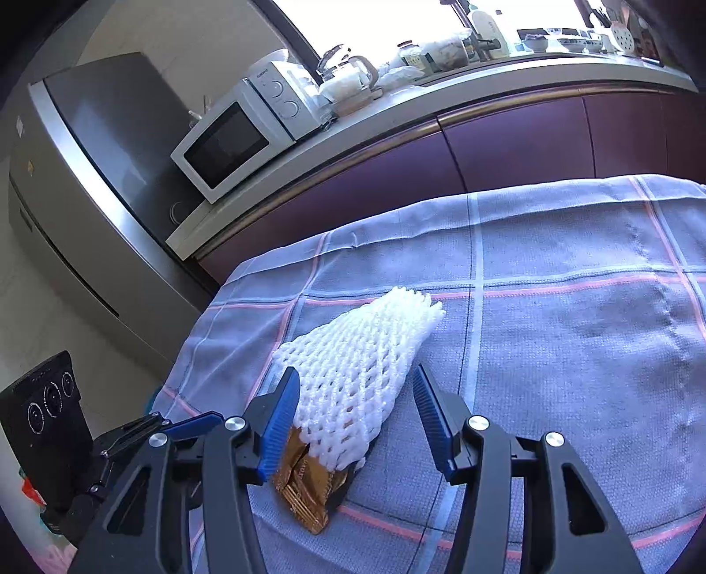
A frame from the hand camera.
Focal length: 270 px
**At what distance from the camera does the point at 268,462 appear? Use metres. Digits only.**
0.071

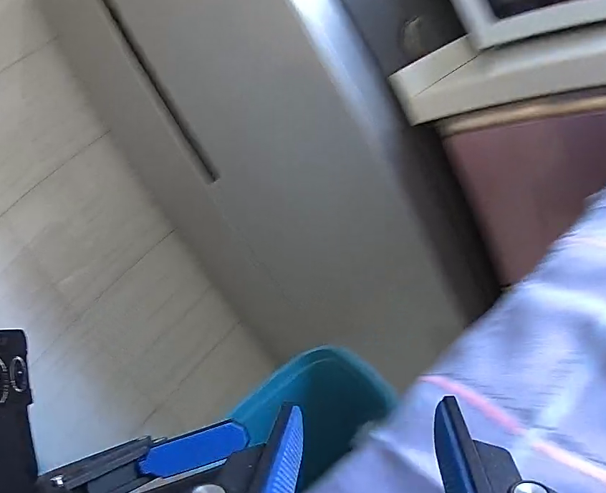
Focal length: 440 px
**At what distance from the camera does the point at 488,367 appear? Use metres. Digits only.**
0.227

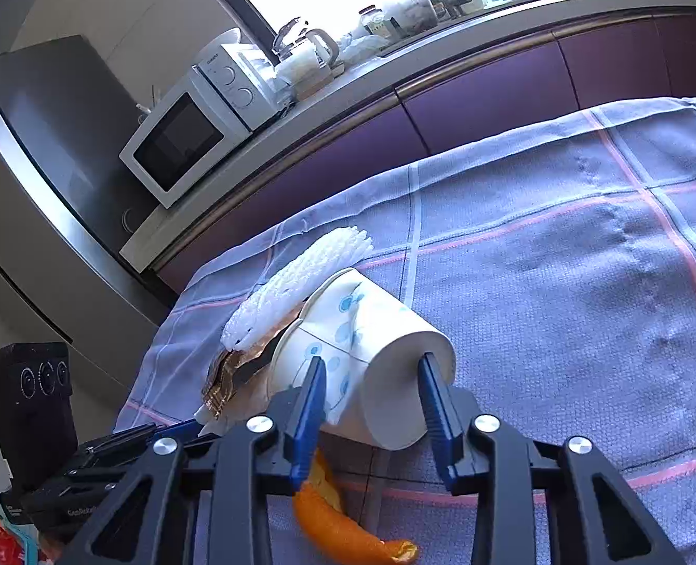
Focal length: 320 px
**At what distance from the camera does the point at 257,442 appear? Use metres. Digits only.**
0.072

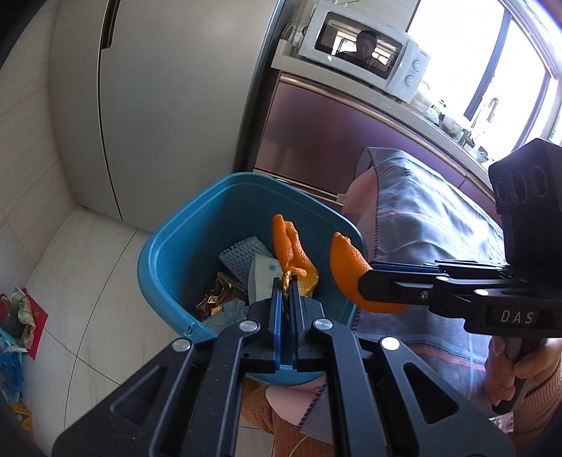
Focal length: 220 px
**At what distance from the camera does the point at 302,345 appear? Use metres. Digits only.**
0.073

